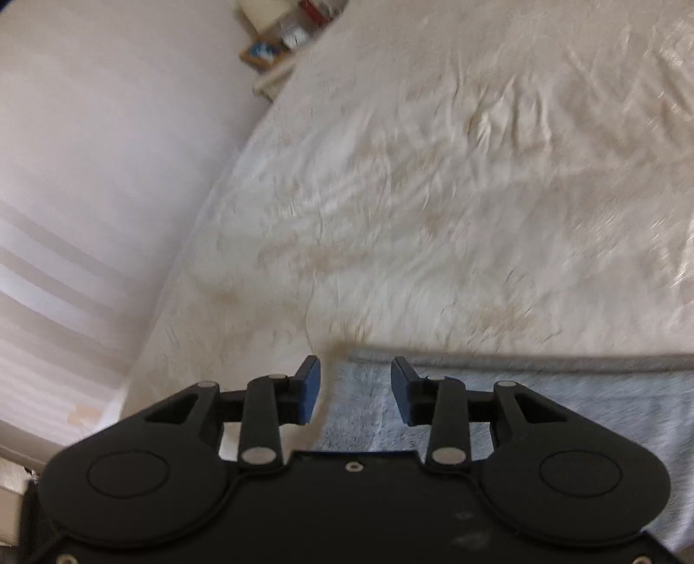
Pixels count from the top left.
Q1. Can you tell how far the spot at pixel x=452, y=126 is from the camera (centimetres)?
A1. I'd say 27.3 centimetres.

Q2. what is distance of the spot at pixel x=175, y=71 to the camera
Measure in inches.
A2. It's about 37.0 inches away.

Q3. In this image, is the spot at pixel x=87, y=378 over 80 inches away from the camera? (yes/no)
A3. No.

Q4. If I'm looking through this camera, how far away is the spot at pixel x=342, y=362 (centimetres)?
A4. Close to 25.0 centimetres.

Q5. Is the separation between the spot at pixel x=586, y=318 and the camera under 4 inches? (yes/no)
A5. No.

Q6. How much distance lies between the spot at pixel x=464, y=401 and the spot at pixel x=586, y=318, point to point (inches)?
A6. ~5.2 inches

